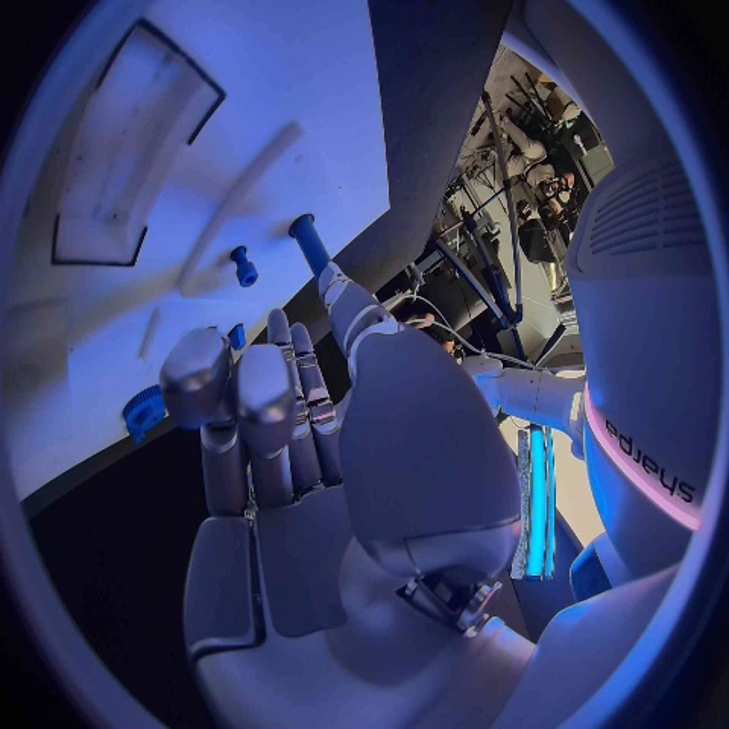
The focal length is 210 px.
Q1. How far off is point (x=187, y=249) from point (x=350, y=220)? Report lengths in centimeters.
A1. ~15.3 centimeters

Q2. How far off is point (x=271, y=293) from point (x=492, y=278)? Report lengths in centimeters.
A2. ~68.9 centimeters

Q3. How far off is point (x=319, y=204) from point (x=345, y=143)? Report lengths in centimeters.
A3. ~4.5 centimeters

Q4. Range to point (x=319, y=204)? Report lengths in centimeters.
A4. 13.9 centimeters.

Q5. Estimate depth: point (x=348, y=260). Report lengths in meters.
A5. About 0.291 meters.

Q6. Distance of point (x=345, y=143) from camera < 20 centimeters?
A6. yes

